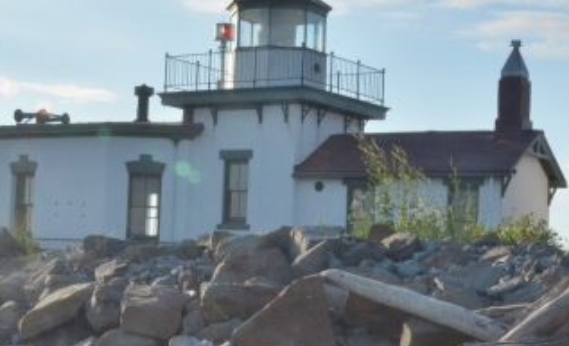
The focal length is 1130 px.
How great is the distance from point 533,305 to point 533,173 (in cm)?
1841

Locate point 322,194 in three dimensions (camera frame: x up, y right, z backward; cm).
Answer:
(-49, 84, -2536)

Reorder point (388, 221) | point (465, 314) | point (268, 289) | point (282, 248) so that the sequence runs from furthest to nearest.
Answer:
point (388, 221) → point (282, 248) → point (268, 289) → point (465, 314)

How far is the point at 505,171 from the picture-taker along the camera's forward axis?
23801 mm

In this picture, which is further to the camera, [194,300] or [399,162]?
[399,162]

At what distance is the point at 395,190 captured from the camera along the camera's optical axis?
770 inches

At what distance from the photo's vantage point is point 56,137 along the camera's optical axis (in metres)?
27.3

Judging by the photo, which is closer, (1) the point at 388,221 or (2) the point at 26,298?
(2) the point at 26,298

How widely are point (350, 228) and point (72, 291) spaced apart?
13400mm

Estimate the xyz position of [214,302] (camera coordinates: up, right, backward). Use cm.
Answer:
(-116, -63, -1014)

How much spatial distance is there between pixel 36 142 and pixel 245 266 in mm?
17628

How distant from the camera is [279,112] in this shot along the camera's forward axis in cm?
2584

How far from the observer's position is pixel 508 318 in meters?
8.59

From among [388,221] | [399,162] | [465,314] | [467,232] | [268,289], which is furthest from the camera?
[399,162]

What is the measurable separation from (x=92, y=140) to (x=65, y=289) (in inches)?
617

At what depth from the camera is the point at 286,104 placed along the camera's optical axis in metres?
25.6

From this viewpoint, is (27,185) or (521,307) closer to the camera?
(521,307)

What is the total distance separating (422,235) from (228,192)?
11810 millimetres

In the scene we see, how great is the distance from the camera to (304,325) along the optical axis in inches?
366

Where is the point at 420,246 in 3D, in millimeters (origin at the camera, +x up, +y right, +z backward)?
(-797, 1472, -12265)

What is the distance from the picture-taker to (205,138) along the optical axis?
87.9 ft

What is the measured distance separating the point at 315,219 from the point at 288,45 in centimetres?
407

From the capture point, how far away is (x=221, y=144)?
87.1 feet
